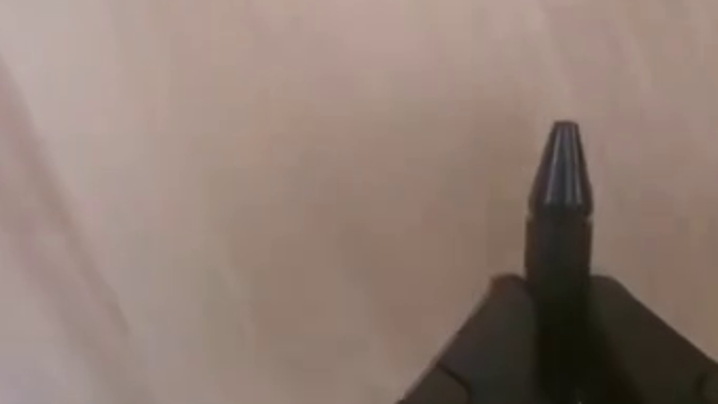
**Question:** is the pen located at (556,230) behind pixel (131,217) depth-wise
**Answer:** no

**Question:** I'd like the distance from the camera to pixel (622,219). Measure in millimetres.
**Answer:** Pixel (622,219) lies at roughly 116 mm from the camera.

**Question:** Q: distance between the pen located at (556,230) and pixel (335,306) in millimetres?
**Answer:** The vector from the pen located at (556,230) to pixel (335,306) has a length of 52 mm.

